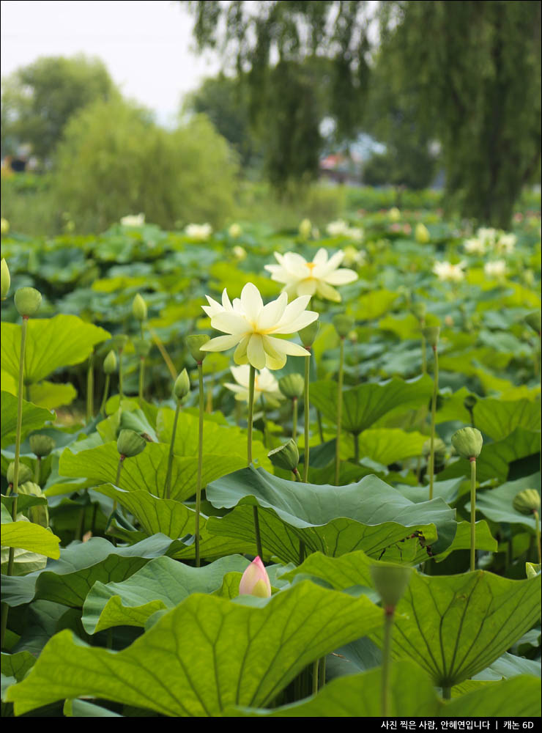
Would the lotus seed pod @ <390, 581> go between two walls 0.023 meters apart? no
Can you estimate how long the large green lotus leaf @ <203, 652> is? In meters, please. 0.50
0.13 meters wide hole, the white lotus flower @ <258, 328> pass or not no
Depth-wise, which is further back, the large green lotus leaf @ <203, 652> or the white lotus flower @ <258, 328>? white lotus flower
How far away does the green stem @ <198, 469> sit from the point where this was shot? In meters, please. 2.03
